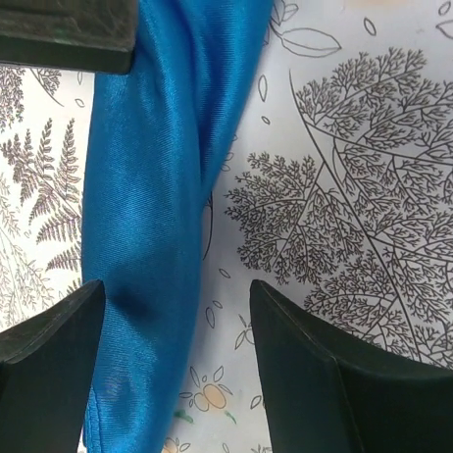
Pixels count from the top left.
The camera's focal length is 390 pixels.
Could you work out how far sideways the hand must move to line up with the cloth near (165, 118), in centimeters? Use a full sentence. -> Compared with the fingertips, the cloth near (165, 118) sits off to the side by 0.4 centimetres left.
